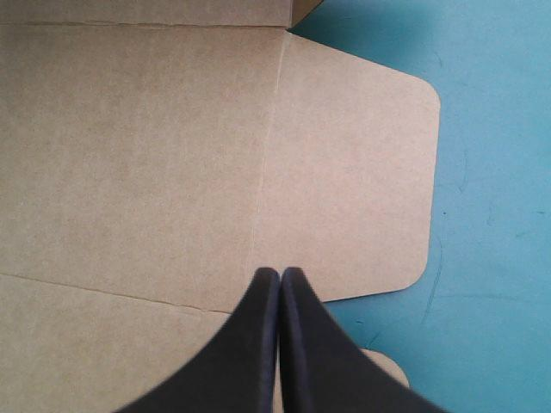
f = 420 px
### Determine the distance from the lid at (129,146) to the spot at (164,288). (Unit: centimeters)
around 9.9 centimeters

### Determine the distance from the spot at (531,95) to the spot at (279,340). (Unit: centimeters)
around 23.5 centimeters

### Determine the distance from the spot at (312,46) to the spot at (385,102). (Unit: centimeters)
around 6.4 centimeters

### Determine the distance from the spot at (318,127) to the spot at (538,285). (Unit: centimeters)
around 15.2 centimeters

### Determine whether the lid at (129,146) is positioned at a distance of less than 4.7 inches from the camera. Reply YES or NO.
NO

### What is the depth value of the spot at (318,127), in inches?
around 10.8 inches

